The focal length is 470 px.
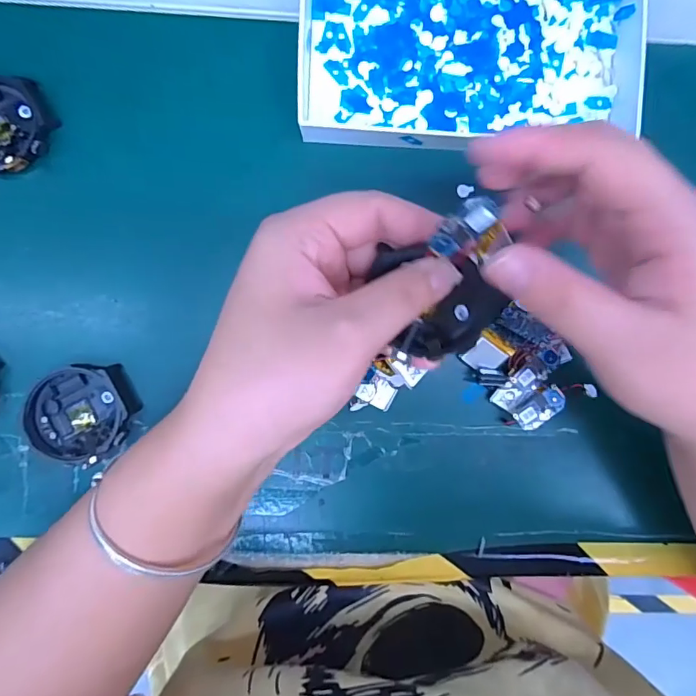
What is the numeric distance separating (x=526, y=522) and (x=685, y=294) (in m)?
0.17

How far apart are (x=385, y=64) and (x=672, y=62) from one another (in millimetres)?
170

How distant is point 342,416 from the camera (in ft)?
0.86

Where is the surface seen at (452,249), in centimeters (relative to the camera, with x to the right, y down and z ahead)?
(3.9, -3.7, 17.0)

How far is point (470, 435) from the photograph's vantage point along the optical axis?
26.3 centimetres

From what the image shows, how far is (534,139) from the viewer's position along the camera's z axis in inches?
5.83

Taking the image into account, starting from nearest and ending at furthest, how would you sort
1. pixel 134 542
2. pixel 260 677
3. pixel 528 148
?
pixel 528 148 < pixel 134 542 < pixel 260 677

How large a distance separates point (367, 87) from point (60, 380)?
0.741 feet

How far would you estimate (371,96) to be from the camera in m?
0.25

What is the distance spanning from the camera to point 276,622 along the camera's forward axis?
0.32 metres

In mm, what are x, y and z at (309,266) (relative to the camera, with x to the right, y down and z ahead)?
(-13, -30, 169)

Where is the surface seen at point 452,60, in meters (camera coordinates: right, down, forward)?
(0.057, -0.156, 0.240)

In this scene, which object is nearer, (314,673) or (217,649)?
(314,673)

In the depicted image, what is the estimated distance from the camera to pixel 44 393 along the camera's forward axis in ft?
0.84

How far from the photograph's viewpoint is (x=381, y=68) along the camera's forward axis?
0.24 meters

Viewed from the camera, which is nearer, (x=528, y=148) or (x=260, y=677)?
(x=528, y=148)

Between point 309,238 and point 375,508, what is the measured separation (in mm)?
162

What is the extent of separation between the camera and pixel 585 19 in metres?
0.23

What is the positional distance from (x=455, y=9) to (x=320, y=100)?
0.09m

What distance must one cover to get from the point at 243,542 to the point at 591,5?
13.61 inches

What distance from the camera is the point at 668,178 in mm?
137

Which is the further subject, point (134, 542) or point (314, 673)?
point (314, 673)

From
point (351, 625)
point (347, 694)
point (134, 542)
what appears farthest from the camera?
point (351, 625)
